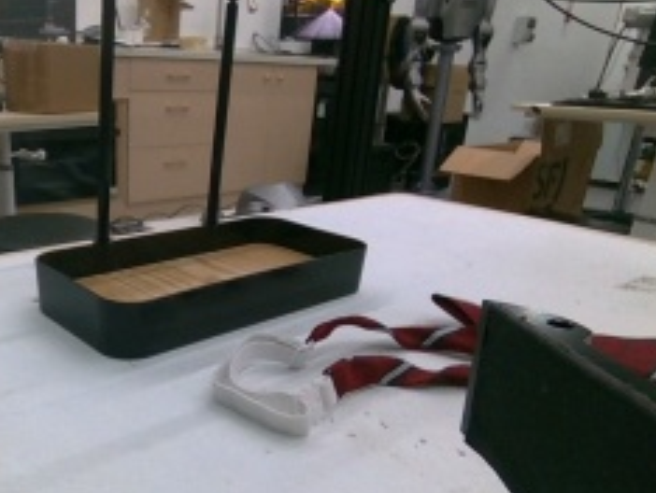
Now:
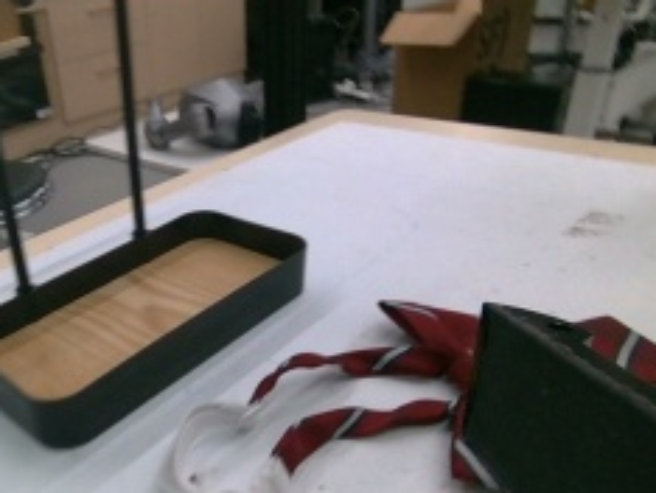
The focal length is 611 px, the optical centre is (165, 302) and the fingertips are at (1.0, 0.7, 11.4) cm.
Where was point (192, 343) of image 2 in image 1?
[250, 307]
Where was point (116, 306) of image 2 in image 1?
[180, 273]
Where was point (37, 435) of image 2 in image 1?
[98, 347]
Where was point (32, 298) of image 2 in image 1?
[105, 251]
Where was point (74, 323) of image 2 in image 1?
[140, 278]
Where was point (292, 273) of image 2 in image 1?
[351, 269]
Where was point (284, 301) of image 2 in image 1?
[340, 294]
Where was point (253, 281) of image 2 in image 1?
[312, 262]
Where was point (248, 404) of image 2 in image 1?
[303, 342]
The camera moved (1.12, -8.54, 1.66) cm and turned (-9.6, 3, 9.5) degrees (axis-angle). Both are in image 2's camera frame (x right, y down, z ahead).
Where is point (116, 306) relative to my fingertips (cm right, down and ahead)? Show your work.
In image 1: (180, 273)
Lens distortion: small
With the camera's turn undone = (180, 273) rotated by (9.6, -3, -9.5) degrees = (134, 170)
Disparity in y = 170 - 306 = -136 px
Pixels from centre = 170 - 302 = -132 px
Depth = (focal length * move down - pixels from centre * move ahead) / disparity = (611 * (-8.54) - (-132) * 1.66) / (-136) = (-5217.94 - (-219.12)) / (-136) = -4998.82 / (-136) = 36.8 cm
Right of the camera = (x - centre x) * depth / focal length = (116 - 165) * 36.8 / 611 = -3.0 cm
Down from the camera = (y - centre y) * depth / focal length = (306 - 302) * 36.8 / 611 = 0.2 cm
Offset = (right, down, depth) - fingertips = (-3.0, 0.2, 36.8) - (1.0, 0.7, 11.4) = (-4.0, -0.5, 25.4) cm
Would closing now pinch that exact spot? no
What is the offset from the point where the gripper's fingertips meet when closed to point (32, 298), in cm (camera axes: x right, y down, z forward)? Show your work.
In image 1: (105, 251)
Lens distortion: small
With the camera's turn undone = (105, 251) rotated by (9.6, -3, -9.5) degrees = (54, 159)
Disparity in y = 159 - 298 = -139 px
Pixels from centre = 159 - 302 = -143 px
Depth = (focal length * move down - pixels from centre * move ahead) / disparity = (611 * (-8.54) - (-143) * 1.66) / (-139) = (-5217.94 - (-237.38)) / (-139) = -4980.56 / (-139) = 35.8 cm
Right of the camera = (x - centre x) * depth / focal length = (32 - 165) * 35.8 / 611 = -7.8 cm
Down from the camera = (y - centre y) * depth / focal length = (298 - 302) * 35.8 / 611 = -0.2 cm
Offset = (right, down, depth) - fingertips = (-7.8, -0.2, 35.8) - (1.0, 0.7, 11.4) = (-8.8, -0.9, 24.4) cm
Would closing now pinch that exact spot? no
